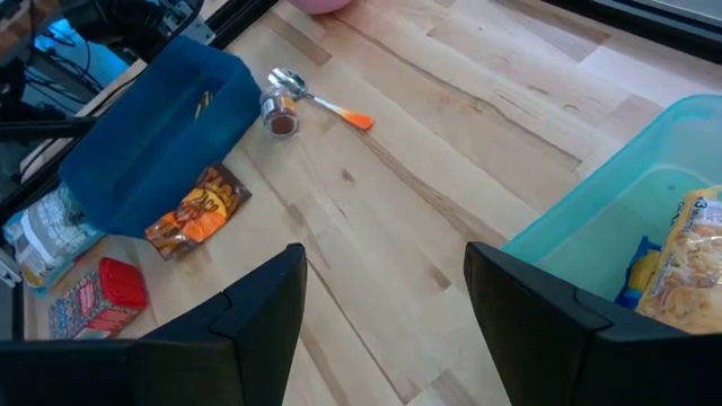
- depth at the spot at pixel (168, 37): 555 mm
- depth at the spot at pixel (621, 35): 330 mm
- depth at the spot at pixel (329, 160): 401 mm
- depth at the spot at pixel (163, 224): 409 mm
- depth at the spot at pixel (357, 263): 334 mm
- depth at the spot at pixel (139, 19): 501 mm
